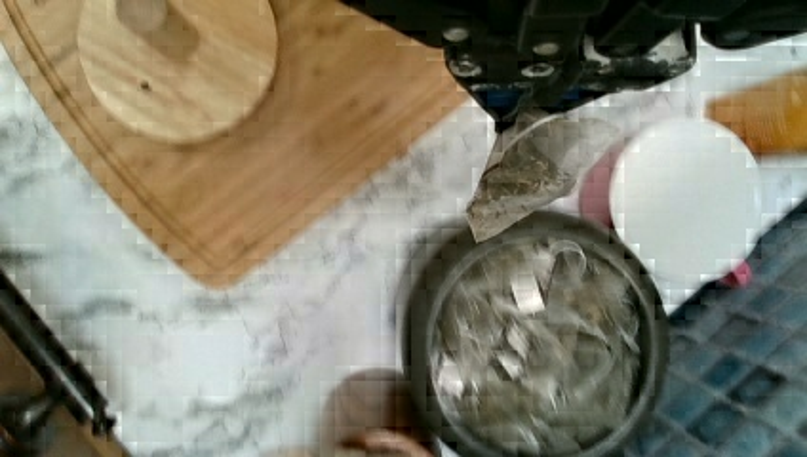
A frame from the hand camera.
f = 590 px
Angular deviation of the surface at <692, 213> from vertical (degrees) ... 89 deg
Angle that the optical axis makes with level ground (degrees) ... 88 deg
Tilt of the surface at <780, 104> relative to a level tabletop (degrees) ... 72 deg
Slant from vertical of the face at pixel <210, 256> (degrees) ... 83 deg
